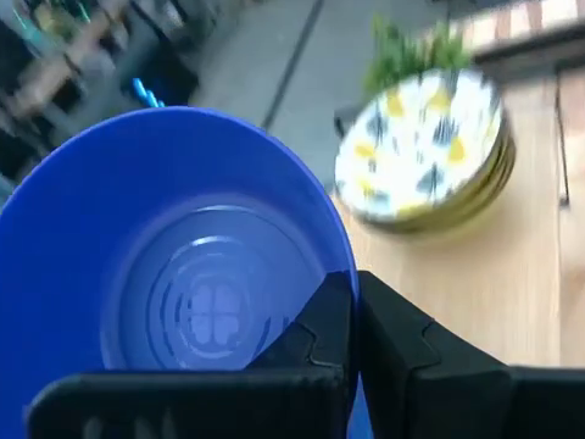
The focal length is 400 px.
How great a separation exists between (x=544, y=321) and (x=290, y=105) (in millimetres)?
2448

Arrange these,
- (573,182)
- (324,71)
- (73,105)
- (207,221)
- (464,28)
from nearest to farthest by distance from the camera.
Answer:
1. (207,221)
2. (573,182)
3. (464,28)
4. (324,71)
5. (73,105)

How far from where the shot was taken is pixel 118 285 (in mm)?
157

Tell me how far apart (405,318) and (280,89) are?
2835 mm

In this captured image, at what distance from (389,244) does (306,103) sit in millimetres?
2244

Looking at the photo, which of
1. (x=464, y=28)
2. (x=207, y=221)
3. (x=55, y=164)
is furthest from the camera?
(x=464, y=28)

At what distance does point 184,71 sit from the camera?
3.594 m

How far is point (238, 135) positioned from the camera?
125 millimetres

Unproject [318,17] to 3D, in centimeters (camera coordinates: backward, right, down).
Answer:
(-311.6, 21.0, -159.5)

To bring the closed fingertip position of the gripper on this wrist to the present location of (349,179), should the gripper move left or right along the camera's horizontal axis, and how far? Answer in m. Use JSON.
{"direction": "right", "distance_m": 0.026}

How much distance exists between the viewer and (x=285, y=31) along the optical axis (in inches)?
131.25

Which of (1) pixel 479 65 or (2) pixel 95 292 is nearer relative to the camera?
(2) pixel 95 292

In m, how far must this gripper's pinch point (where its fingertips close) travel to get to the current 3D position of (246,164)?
0.056

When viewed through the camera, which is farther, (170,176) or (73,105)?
(73,105)

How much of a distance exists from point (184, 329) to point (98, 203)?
0.056m

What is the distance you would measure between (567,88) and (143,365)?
586 mm

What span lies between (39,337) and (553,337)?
261 millimetres

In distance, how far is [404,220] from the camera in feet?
0.829

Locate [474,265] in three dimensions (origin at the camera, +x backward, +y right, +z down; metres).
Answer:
(-0.279, 0.133, 0.033)

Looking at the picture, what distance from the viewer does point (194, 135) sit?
133mm

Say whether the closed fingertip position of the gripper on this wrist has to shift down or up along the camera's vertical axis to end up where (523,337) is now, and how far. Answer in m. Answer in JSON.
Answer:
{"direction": "down", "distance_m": 0.054}

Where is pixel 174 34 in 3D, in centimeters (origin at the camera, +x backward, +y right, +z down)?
(-364.9, -106.1, -167.5)

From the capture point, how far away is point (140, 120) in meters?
0.130

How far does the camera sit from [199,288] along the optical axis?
150 millimetres

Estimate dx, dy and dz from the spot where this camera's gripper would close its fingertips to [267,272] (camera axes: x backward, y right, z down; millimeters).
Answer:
(-36, -26, -1)

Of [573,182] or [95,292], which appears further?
[573,182]

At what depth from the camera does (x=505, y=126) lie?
235 millimetres
